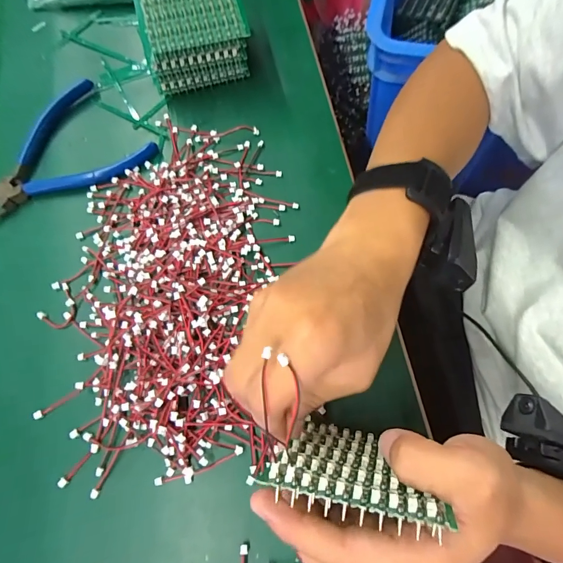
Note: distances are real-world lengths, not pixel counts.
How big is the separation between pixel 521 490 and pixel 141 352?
0.781ft

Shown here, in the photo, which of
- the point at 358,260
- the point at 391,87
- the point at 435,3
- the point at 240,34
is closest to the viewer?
the point at 358,260

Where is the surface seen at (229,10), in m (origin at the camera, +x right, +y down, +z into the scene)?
(-0.042, -0.224, 0.318)

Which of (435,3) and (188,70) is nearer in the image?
(188,70)

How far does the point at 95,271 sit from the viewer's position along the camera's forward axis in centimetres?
29.6

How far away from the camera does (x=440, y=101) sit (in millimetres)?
272

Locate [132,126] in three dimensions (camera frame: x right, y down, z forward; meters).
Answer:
(-0.133, -0.139, 0.350)

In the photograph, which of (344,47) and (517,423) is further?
(344,47)

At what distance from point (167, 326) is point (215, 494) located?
4.54 inches

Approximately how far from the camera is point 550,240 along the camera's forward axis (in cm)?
31.5

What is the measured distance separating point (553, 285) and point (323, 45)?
577 mm

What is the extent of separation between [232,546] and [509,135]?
14.51 inches

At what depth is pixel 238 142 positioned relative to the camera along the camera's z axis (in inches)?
12.93

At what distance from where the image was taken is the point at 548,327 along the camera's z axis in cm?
31.0

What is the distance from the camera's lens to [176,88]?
346mm

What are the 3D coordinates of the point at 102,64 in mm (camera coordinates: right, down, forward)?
(-172, -209, 378)

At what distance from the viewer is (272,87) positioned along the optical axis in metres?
0.35

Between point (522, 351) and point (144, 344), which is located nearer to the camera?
point (144, 344)

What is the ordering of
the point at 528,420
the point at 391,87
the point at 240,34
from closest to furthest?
the point at 528,420 → the point at 240,34 → the point at 391,87

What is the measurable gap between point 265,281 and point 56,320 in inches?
8.17

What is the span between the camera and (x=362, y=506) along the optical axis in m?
0.15

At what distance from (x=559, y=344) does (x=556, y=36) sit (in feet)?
0.75

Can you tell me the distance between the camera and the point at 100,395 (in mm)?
263
